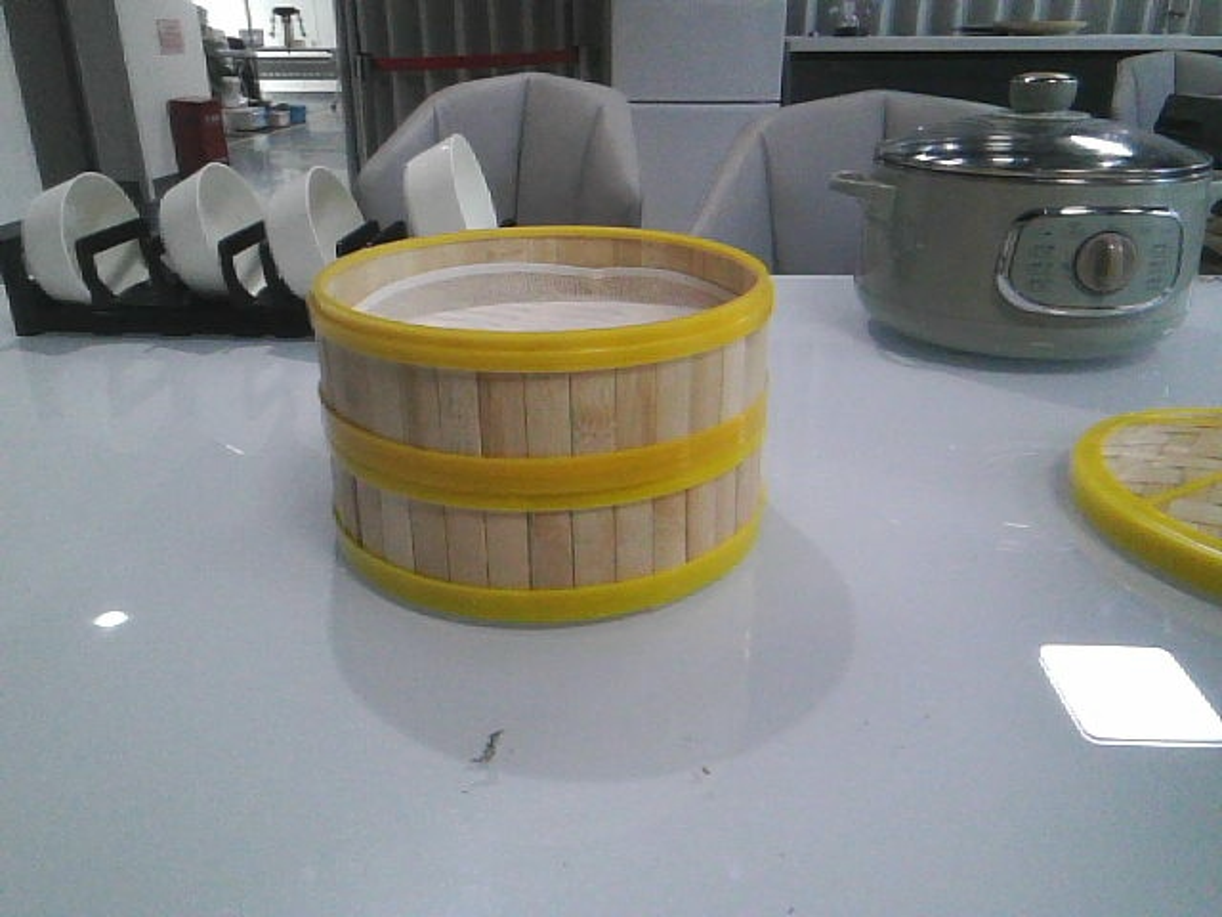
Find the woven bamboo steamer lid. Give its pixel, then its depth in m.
(1148, 484), 0.468 m
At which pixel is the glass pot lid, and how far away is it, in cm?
(1043, 130), 69.7 cm
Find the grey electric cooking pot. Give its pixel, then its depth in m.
(961, 266), 0.665 m
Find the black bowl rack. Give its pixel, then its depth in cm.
(126, 285), 84.7 cm
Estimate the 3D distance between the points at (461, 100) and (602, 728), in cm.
145.6
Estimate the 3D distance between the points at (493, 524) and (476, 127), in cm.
134.1
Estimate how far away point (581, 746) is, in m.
0.341
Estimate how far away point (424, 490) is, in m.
0.386
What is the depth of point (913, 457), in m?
0.562
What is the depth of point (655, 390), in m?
0.375
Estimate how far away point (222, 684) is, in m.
0.369
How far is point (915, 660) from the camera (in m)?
0.383
